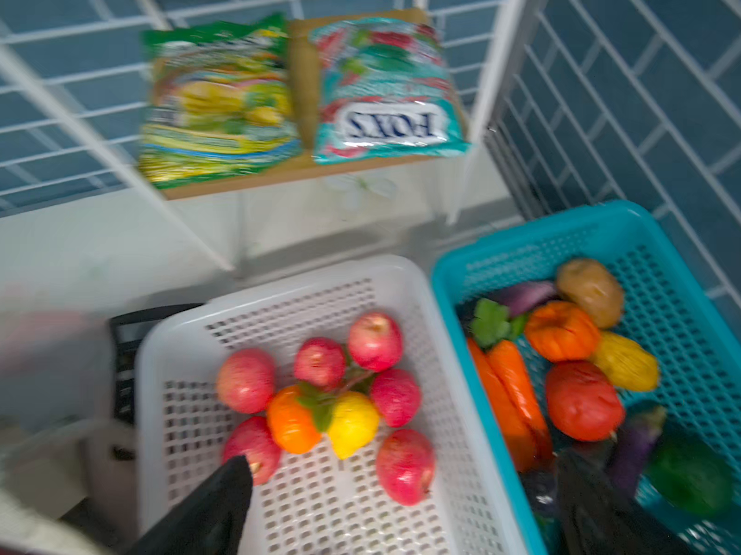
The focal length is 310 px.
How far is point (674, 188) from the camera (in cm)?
32.4
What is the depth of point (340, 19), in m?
0.303
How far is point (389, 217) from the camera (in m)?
0.458
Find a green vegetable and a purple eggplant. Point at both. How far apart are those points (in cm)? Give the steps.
Green vegetable: at (688, 472), depth ≈ 30.2 cm
Purple eggplant: at (642, 428), depth ≈ 33.9 cm
Offset in the image plane ≈ 3.0 cm
Depth offset = 33.9 - 30.2 = 3.7 cm
Total distance = √(offset in the image plane² + depth offset²) = √(3.0² + 3.7²) = 4.8 cm
